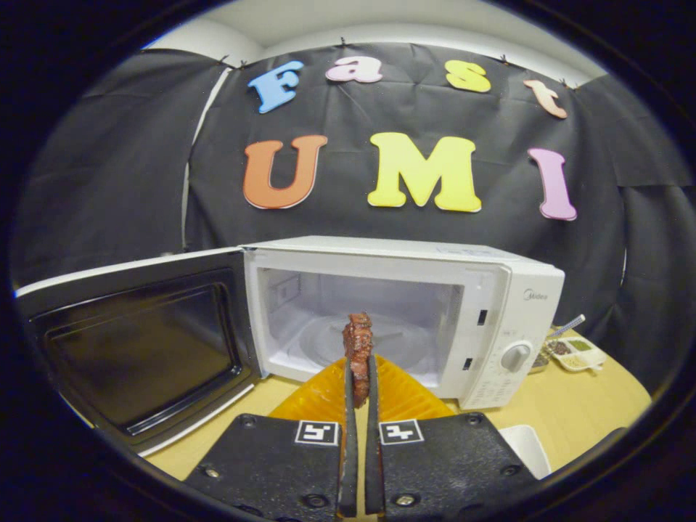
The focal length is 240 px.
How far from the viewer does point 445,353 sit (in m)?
0.292

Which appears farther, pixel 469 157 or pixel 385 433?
pixel 469 157

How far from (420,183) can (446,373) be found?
582 millimetres

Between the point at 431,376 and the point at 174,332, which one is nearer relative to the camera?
the point at 174,332

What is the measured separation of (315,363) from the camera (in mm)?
358

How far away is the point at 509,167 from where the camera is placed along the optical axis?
1.849ft

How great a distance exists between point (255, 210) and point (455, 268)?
0.662 m

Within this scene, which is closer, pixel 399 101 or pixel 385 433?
pixel 385 433

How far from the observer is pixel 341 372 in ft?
0.393

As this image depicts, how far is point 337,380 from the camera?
0.109m

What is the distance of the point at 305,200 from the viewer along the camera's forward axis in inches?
27.57

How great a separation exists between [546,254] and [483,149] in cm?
44.1

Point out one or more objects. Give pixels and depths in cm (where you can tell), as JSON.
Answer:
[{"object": "white dish", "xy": [527, 446]}, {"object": "white microwave", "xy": [509, 305], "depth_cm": 22.1}]

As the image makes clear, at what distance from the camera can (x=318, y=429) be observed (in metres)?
0.063

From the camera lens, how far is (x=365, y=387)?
0.107m

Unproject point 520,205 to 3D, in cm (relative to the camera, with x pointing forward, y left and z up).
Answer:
(57.0, -54.4, 20.2)

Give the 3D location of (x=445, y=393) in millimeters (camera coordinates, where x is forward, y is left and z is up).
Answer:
(275, -146, -226)

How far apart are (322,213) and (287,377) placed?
0.525 m
